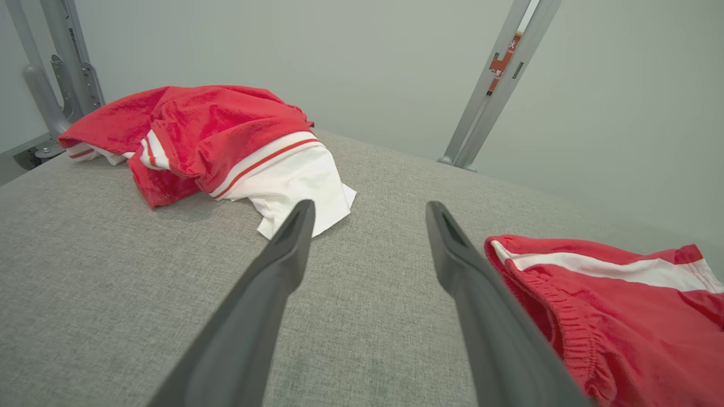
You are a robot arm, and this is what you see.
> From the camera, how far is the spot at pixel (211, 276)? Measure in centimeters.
approximately 19.2 cm
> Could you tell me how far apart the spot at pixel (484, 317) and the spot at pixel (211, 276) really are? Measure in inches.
approximately 7.4 in
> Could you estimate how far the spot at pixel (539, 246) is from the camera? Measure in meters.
approximately 0.247 m
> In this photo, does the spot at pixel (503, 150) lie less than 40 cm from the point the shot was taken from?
no
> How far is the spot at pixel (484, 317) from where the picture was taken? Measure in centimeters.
approximately 6.5 cm
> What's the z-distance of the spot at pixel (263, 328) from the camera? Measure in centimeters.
approximately 6.4 cm
